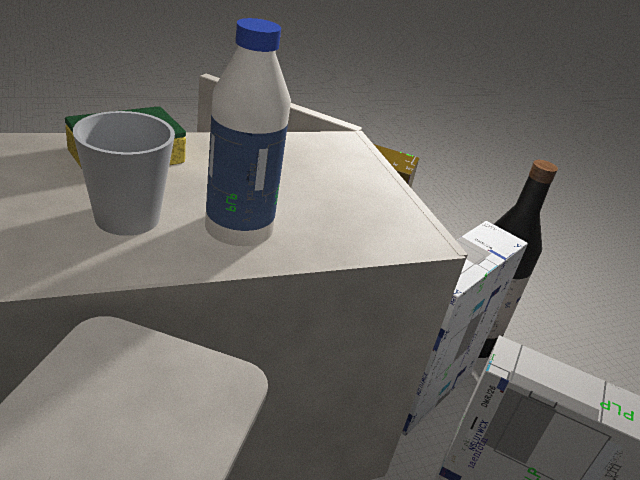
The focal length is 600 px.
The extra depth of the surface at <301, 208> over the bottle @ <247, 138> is 11 cm.
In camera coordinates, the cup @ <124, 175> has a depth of 42 cm.
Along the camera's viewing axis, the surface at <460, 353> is 74 cm out.
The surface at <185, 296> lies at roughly 43 cm from the camera.
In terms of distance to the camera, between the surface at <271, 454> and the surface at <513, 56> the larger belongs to the surface at <513, 56>.
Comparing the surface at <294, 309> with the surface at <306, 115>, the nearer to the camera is the surface at <294, 309>.
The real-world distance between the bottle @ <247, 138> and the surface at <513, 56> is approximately 211 cm.
